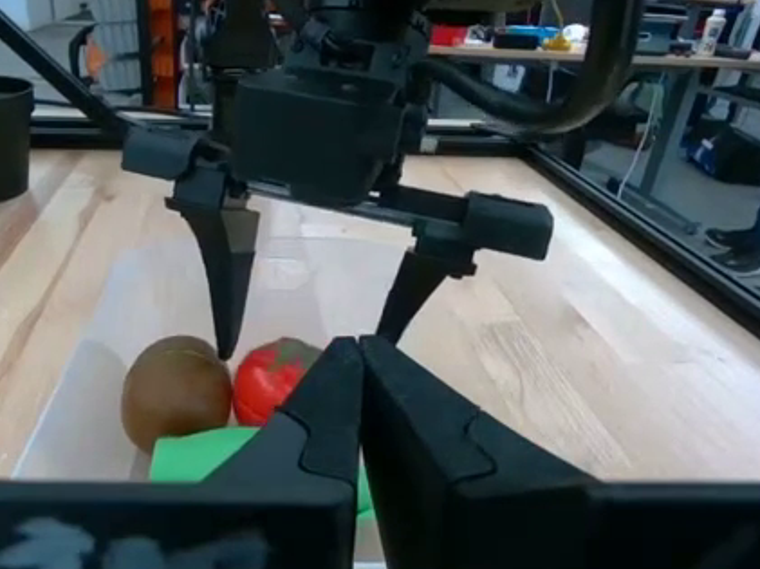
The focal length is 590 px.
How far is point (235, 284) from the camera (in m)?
0.28
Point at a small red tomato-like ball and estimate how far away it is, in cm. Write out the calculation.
Position in the image: (273, 365)
Edges: (235, 414), (296, 340)
Span in the image = √((296 − 235)² + (414 − 340)²) = 96 px
True span ≈ 4.8 cm
Distance from the camera = focal length × true span ÷ span in the image = 590 × 4.8 ÷ 96 = 29.5 cm
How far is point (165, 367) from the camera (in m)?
0.28
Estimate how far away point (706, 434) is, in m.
0.32
